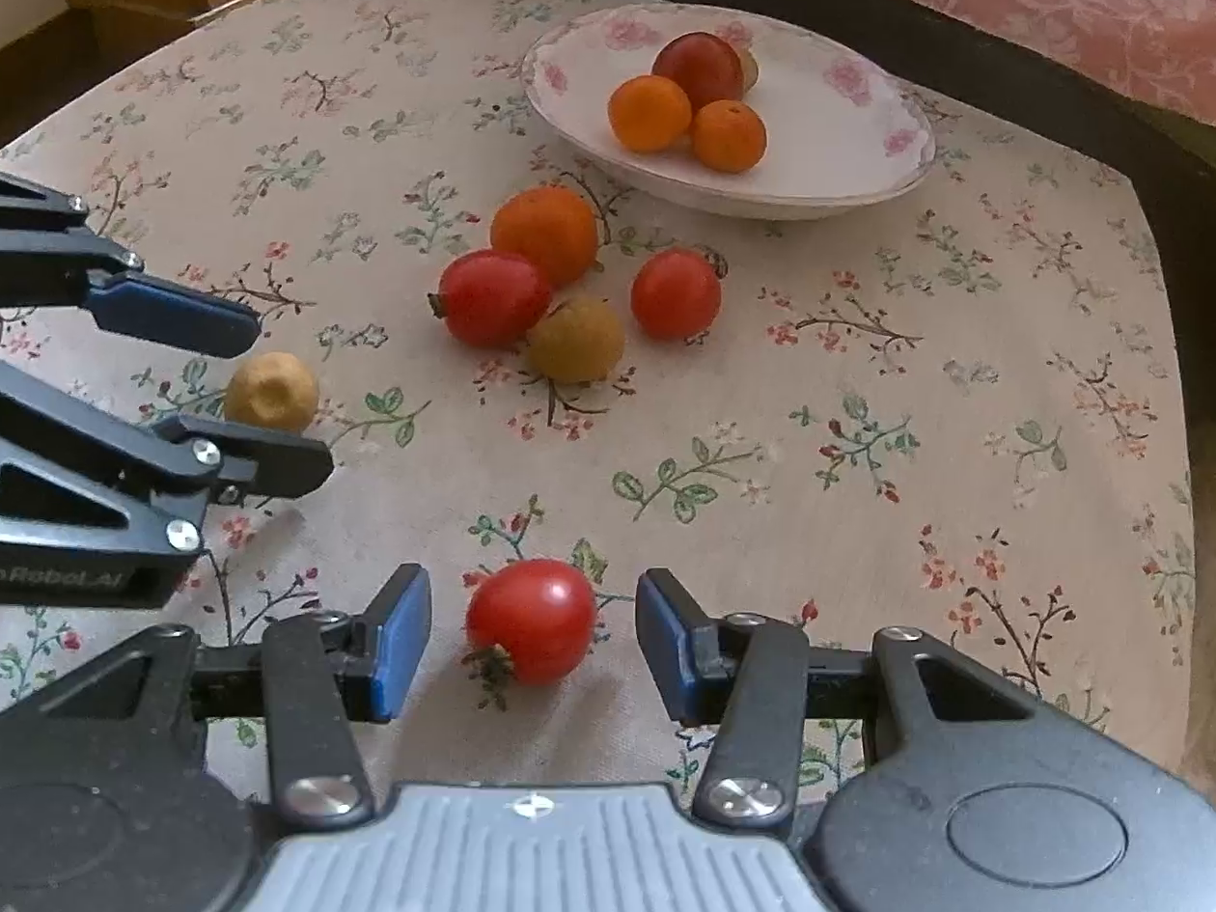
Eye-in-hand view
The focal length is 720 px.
With view-space z negative in front of the camera, would the red tomato @ column 533, row 611 or the red apple have a z of smaller magnitude? Choose the red tomato @ column 533, row 611 or the red apple.
[A] the red apple [B] the red tomato
B
Using top-left origin pixel coordinates, which of the red apple or the red tomato @ column 533, row 611 has the minimum vertical coordinate?
[A] the red apple [B] the red tomato
A
Dragging both straight at the camera, does the red tomato @ column 533, row 611 reach it before the red apple?
[A] yes [B] no
A
